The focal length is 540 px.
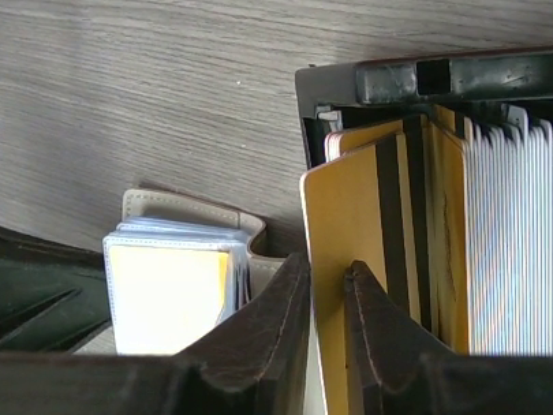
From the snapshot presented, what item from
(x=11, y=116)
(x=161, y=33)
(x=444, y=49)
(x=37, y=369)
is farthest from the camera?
(x=11, y=116)

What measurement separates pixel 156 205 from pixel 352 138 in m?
0.15

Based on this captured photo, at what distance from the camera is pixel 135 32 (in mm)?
236

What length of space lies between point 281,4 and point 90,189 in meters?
0.14

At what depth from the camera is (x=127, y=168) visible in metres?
0.26

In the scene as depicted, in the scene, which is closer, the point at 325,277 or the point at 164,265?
the point at 325,277

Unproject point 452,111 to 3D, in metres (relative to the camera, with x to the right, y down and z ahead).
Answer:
(0.044, -0.024, 0.129)

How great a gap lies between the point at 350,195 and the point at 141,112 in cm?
14.7

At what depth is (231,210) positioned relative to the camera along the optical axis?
0.24 m

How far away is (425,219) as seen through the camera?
153 millimetres

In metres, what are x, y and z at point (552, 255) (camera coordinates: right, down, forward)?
(0.065, 0.011, 0.119)

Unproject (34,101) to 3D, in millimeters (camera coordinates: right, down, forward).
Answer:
(-119, -53, 278)

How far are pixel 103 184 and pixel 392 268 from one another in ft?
0.57

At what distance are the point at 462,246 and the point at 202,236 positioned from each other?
0.12m

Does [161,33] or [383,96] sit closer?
[383,96]

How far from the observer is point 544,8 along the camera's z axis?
6.19 inches

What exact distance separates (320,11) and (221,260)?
0.10 metres

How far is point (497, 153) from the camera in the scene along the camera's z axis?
4.68 inches

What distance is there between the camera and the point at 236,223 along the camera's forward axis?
0.783 ft

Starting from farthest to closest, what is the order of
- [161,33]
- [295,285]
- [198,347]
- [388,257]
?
[161,33] → [388,257] → [295,285] → [198,347]

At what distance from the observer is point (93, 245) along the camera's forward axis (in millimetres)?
288

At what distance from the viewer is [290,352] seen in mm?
89
